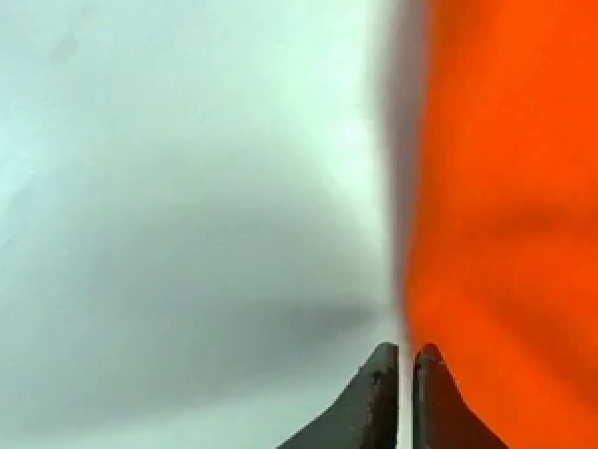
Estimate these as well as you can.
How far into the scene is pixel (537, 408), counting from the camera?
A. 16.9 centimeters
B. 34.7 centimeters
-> A
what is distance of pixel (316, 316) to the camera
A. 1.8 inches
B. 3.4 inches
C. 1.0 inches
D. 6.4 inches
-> D
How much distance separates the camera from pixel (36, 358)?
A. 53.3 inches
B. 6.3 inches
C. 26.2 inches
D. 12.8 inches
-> B
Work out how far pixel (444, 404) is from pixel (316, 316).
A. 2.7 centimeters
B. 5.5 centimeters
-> B
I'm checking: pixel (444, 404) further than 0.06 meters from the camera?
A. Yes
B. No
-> A
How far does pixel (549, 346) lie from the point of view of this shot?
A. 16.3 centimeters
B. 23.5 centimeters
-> A
